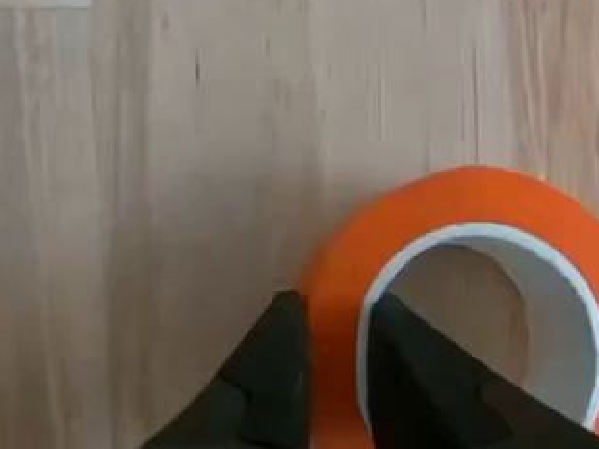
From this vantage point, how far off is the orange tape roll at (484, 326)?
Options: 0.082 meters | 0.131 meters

0.131 meters

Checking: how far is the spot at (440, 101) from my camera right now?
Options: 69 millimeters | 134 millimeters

134 millimeters

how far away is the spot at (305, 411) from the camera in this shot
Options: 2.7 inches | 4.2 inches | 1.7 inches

2.7 inches

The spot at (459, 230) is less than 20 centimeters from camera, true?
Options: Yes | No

Yes

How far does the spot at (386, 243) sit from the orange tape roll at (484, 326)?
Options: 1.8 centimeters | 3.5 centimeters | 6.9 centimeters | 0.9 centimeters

3.5 centimeters

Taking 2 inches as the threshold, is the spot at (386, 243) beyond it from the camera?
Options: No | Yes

Yes

